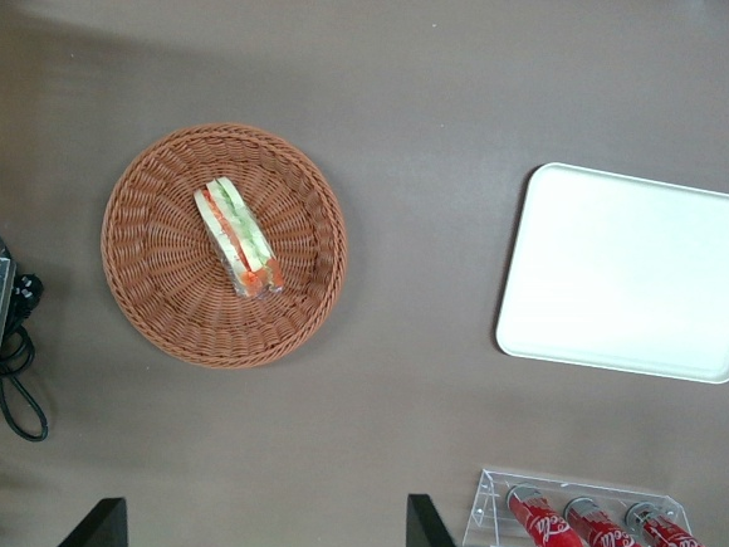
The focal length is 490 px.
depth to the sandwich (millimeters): 542
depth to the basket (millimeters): 621
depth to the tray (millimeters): 677
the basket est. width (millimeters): 293
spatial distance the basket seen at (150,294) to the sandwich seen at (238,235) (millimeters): 164
